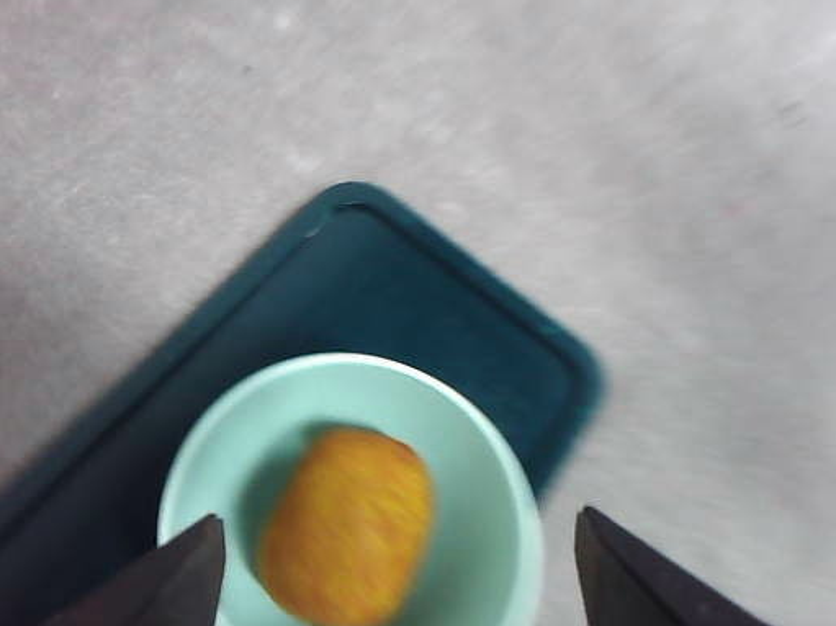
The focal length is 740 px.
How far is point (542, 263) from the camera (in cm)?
37.4
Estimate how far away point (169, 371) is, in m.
0.30
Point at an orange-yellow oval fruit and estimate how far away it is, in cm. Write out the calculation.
Location: (346, 533)
Opposite edges: (306, 620), (396, 441)
Apparent size = √((396 − 306)² + (620 − 441)²) = 200 px
Actual size ≈ 6.9 cm
Depth = focal length × actual size ÷ apparent size = 740 × 6.9 ÷ 200 = 25.5 cm
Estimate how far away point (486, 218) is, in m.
0.38
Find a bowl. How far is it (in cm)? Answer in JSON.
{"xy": [480, 589], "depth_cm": 26.6}
